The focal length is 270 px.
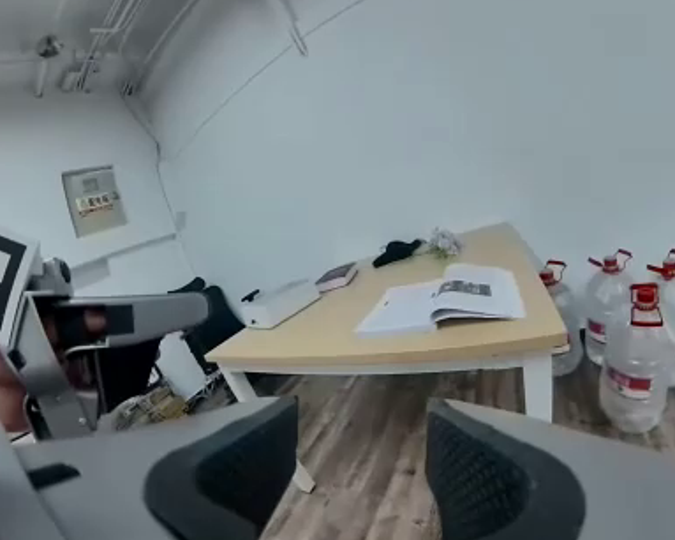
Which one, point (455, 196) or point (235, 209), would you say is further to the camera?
point (235, 209)

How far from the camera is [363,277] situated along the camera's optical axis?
110.9 centimetres

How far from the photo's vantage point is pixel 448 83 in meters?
1.034

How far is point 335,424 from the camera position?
1345mm

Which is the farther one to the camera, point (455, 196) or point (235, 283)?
point (235, 283)

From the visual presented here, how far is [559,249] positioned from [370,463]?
132.0 cm

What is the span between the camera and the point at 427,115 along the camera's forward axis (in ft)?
3.719

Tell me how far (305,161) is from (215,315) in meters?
1.452

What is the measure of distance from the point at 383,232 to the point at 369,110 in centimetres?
65.4

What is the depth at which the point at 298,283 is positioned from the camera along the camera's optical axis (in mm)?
1034

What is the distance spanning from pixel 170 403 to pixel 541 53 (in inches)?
123.46

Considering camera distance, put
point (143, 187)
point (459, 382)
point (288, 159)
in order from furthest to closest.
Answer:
point (143, 187) > point (288, 159) > point (459, 382)

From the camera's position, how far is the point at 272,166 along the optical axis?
1652mm

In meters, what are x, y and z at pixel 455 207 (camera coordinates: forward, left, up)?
(1.210, -0.576, 0.311)

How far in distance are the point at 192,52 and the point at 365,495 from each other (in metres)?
3.071

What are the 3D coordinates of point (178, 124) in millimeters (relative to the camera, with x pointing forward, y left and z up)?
(1967, 1371, 1230)

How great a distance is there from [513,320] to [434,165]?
1015mm

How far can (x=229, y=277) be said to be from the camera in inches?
86.74

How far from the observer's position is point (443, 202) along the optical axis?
1.233 metres

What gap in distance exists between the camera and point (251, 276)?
6.766ft

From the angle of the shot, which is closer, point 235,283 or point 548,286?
point 548,286

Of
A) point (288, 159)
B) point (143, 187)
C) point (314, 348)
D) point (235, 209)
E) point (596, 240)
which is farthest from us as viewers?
point (143, 187)

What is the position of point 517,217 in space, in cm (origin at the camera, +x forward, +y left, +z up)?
(107.6, -84.0, 25.0)
